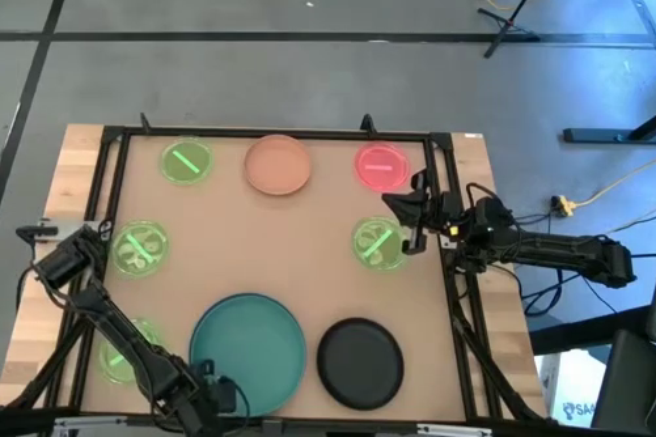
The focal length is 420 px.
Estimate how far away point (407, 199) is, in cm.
83.5
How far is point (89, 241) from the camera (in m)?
0.91
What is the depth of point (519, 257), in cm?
88.9
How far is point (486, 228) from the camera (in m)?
0.79
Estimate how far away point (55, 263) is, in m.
0.67
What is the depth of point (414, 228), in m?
0.83
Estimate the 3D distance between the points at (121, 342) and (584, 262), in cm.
87.7
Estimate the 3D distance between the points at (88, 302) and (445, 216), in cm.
64.0
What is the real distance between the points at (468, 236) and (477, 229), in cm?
4.8
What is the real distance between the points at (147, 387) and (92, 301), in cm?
17.3
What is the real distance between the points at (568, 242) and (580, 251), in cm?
2.5
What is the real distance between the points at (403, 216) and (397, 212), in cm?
1.7
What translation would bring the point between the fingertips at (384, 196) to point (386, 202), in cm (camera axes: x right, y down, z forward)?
0.6, 1.0, 0.3
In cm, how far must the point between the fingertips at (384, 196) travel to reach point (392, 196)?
1.5
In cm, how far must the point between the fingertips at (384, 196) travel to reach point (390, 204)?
2.1
